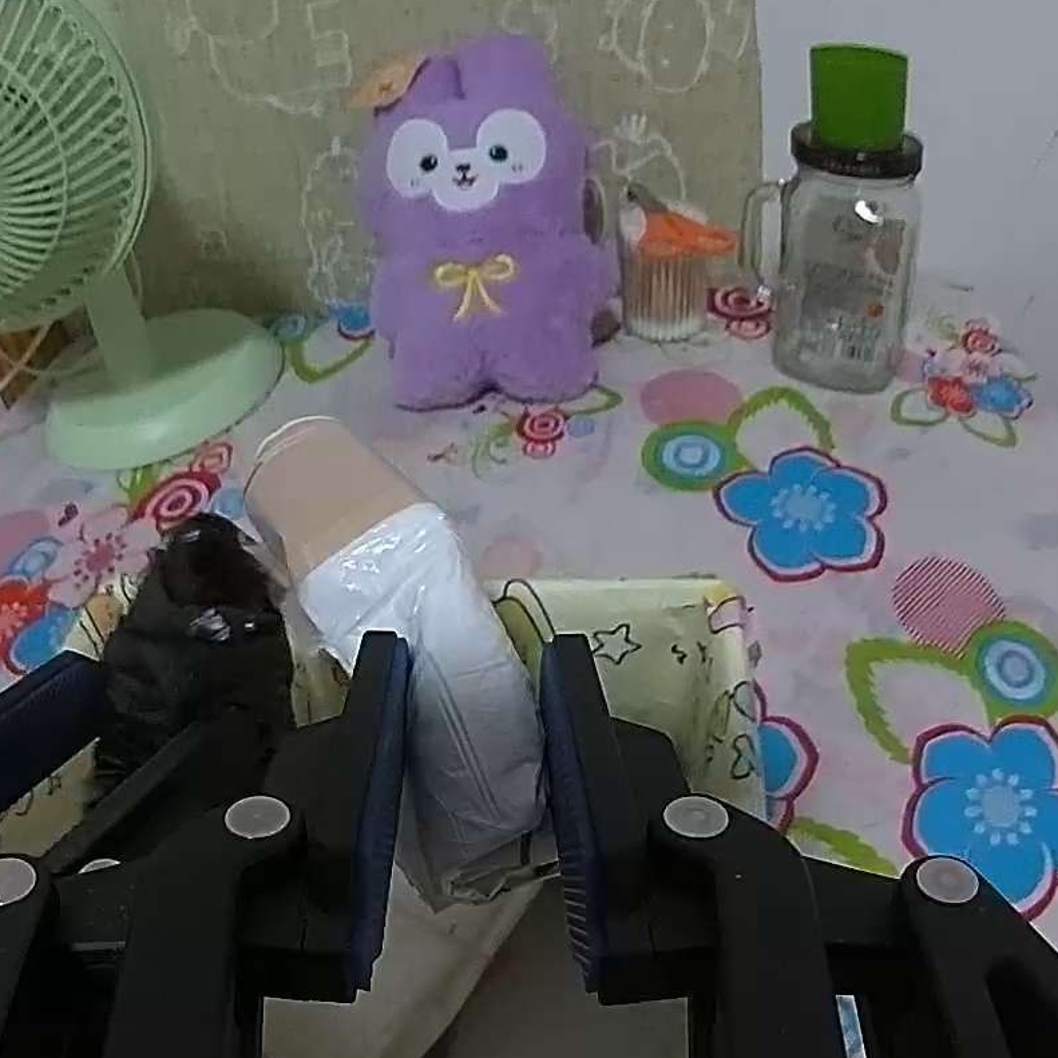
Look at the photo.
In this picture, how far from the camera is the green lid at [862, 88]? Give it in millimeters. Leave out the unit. 340
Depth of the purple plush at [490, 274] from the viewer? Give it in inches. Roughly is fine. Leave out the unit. 17
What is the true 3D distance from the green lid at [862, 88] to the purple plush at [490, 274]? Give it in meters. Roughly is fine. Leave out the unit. 0.22
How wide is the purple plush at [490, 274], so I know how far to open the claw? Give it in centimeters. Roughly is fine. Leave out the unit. 12
